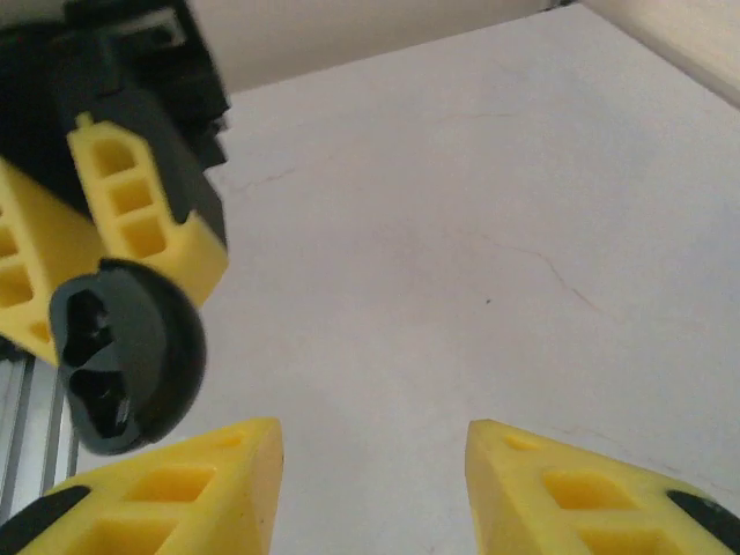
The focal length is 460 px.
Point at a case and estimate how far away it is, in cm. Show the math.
Pixel: (121, 359)
Edge pixels: (106, 259), (156, 441)
Size in the image = √((156 - 106)² + (441 - 259)²) = 189 px
Physical size ≈ 4.4 cm
Distance = focal length × physical size / size in the image = 460 × 4.4 / 189 = 10.7 cm
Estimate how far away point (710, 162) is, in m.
0.448
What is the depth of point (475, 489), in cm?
8.6
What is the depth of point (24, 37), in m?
0.128
